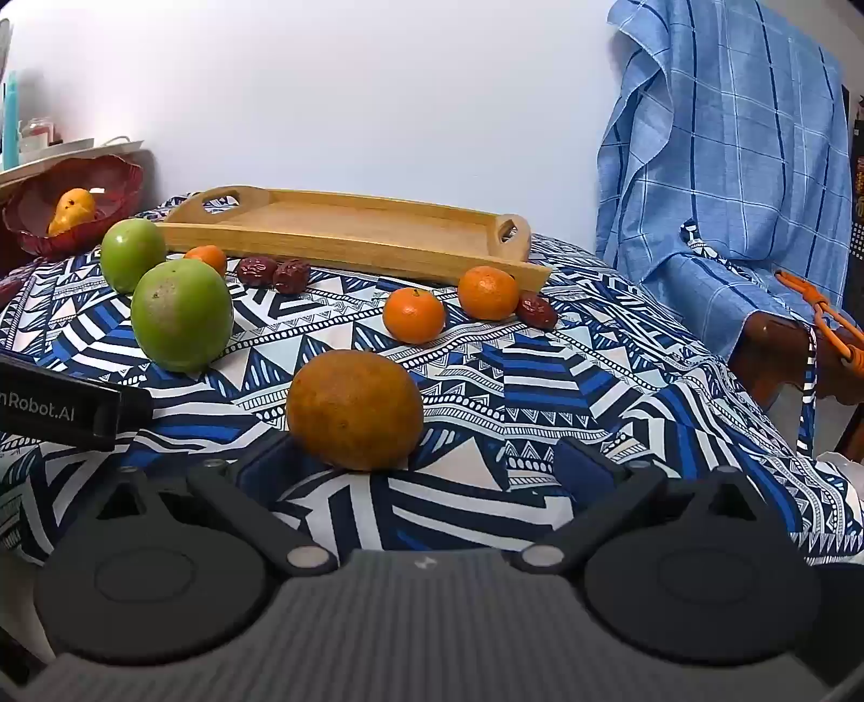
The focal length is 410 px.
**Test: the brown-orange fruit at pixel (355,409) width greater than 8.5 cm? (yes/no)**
no

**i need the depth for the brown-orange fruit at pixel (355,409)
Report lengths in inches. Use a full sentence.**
In this image, the depth of the brown-orange fruit at pixel (355,409) is roughly 5.0 in.

